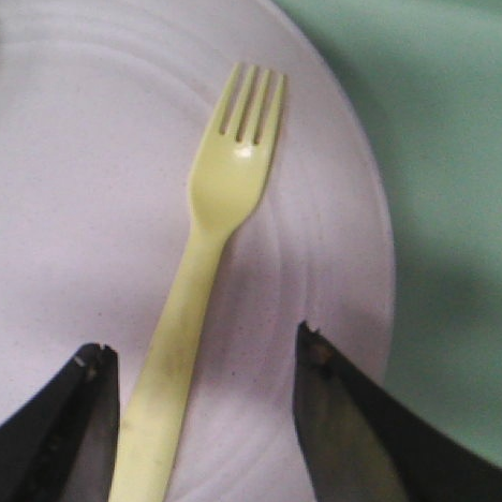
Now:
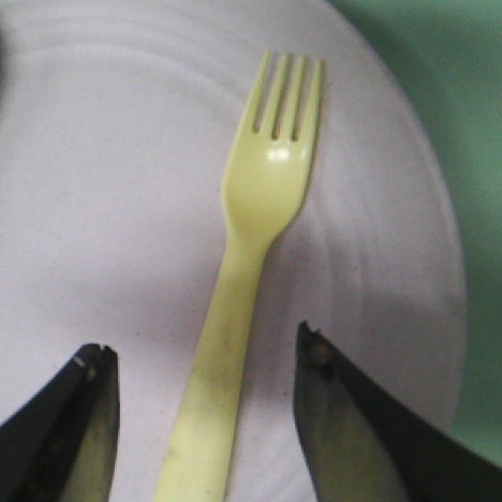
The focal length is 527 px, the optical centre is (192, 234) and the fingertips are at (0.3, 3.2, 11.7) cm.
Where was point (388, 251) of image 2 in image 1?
[331, 247]
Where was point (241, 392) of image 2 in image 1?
[194, 371]
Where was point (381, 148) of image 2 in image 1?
[330, 156]
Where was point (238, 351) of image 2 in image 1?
[193, 333]
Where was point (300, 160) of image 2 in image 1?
[260, 162]
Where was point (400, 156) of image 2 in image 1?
[347, 163]
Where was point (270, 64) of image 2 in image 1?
[239, 74]
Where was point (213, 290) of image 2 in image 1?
[174, 275]
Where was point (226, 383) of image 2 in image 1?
[181, 363]
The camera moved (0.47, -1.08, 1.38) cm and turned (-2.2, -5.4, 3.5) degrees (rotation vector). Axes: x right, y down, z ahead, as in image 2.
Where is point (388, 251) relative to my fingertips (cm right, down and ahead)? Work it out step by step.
Same point in image 1: (331, 247)
Lens distortion: small
Corrected for the turn = (331, 247) rotated by (2.2, 5.4, -3.5) degrees = (386, 217)
Parallax in y = 217 - 251 = -34 px
Pixels from centre = 217 - 234 = -17 px
Depth = (focal length * move down - pixels from centre * move ahead) / parallax = (527 * (-1.08) - (-17) * 1.38) / (-34) = (-569.16 - (-23.46)) / (-34) = -545.7 / (-34) = 16.1 cm
Right of the camera = (x - centre x) * depth / focal length = (388 - 192) * 16.1 / 527 = 6.0 cm
Down from the camera = (y - centre y) * depth / focal length = (251 - 234) * 16.1 / 527 = 0.5 cm
From the fingertips = (right, down, depth) - fingertips = (6.0, 0.5, 16.1) - (0.3, 3.2, 11.7) = (5.7, -2.7, 4.4) cm
Is that point where the fingertips would close? no
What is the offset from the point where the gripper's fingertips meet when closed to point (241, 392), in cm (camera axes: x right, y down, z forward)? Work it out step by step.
Same point in image 1: (194, 371)
Lens distortion: small
Corrected for the turn = (194, 371) rotated by (2.2, 5.4, -3.5) degrees = (251, 348)
Parallax in y = 348 - 392 = -44 px
Pixels from centre = 348 - 234 = 114 px
Depth = (focal length * move down - pixels from centre * move ahead) / parallax = (527 * (-1.08) - 114 * 1.38) / (-44) = (-569.16 - 157.32) / (-44) = -726.48 / (-44) = 16.5 cm
Right of the camera = (x - centre x) * depth / focal length = (241 - 192) * 16.5 / 527 = 1.5 cm
Down from the camera = (y - centre y) * depth / focal length = (392 - 234) * 16.5 / 527 = 4.9 cm
From the fingertips = (right, down, depth) - fingertips = (1.5, 4.9, 16.5) - (0.3, 3.2, 11.7) = (1.2, 1.7, 4.8) cm
Is that point where the fingertips would close? no
